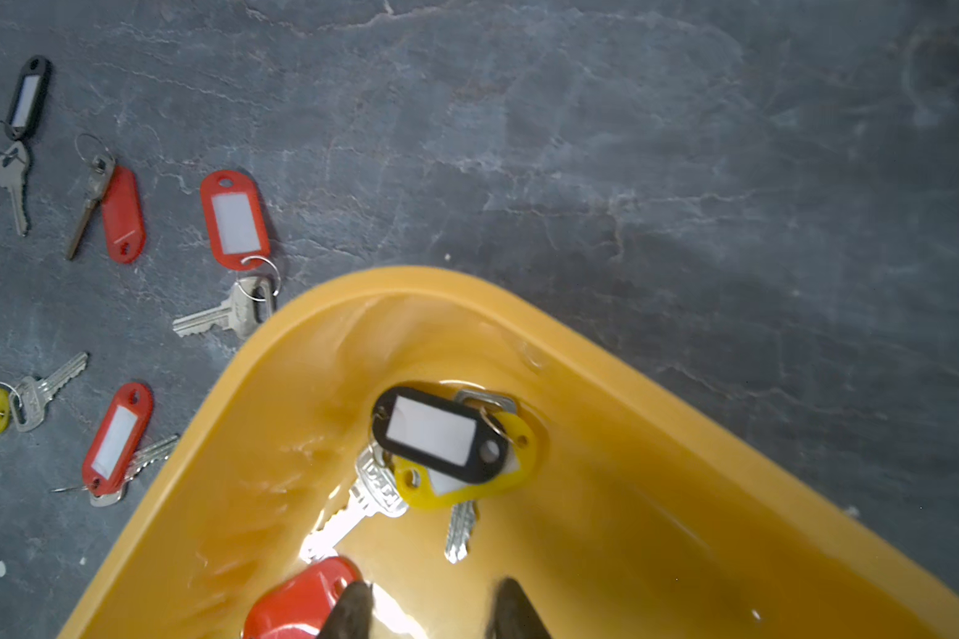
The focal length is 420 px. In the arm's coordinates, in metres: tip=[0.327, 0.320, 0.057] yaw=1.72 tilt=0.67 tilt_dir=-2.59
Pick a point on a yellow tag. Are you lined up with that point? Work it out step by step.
Yellow tag: pixel (425, 486)
Where the gripper would land if lowered straight down: (473, 538)
Error right in the picture ≈ -0.016 m
Error up in the picture ≈ 0.016 m
Picture right, in the arm's axes = (cos(yaw), sin(yaw)) = (cos(1.72), sin(1.72)) = (-0.149, 0.989)
Picture up, in the arm's axes = (-sin(yaw), cos(yaw)) = (-0.989, -0.149)
Move = error right × picture right + error up × picture up = -0.016 × (-0.149, 0.989) + 0.016 × (-0.989, -0.149) = (-0.013, -0.018) m
New position = tip + move = (0.327, 0.320) + (-0.013, -0.018) = (0.314, 0.302) m
Distance to move = √((-0.013)² + (-0.018)²) = 0.022 m
Lined up (within 0.02 m)? 0.022 ≥ 0.02, so no
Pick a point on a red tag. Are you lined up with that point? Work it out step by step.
Red tag: pixel (285, 620)
Where the gripper would land if lowered straight down: (473, 538)
Error right in the picture ≈ -0.067 m
Error up in the picture ≈ -0.031 m
Picture right, in the arm's axes = (cos(yaw), sin(yaw)) = (cos(1.72), sin(1.72)) = (-0.149, 0.989)
Picture up, in the arm's axes = (-sin(yaw), cos(yaw)) = (-0.989, -0.149)
Move = error right × picture right + error up × picture up = -0.067 × (-0.149, 0.989) + (-0.031) × (-0.989, -0.149) = (0.041, -0.062) m
New position = tip + move = (0.327, 0.320) + (0.041, -0.062) = (0.368, 0.258) m
Distance to move = √(0.041² + (-0.062)²) = 0.074 m
Lined up (within 0.02 m)? 0.074 ≥ 0.02, so no
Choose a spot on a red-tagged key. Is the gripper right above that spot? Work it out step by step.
Red-tagged key: pixel (231, 203)
Where the gripper would land if lowered straight down: (473, 538)
Error right in the picture ≈ -0.102 m
Error up in the picture ≈ 0.120 m
Picture right, in the arm's axes = (cos(yaw), sin(yaw)) = (cos(1.72), sin(1.72)) = (-0.149, 0.989)
Picture up, in the arm's axes = (-sin(yaw), cos(yaw)) = (-0.989, -0.149)
Move = error right × picture right + error up × picture up = -0.102 × (-0.149, 0.989) + 0.120 × (-0.989, -0.149) = (-0.103, -0.119) m
New position = tip + move = (0.327, 0.320) + (-0.103, -0.119) = (0.224, 0.201) m
Distance to move = √((-0.103)² + (-0.119)²) = 0.157 m
Lined up (within 0.02 m)? 0.157 ≥ 0.02, so no
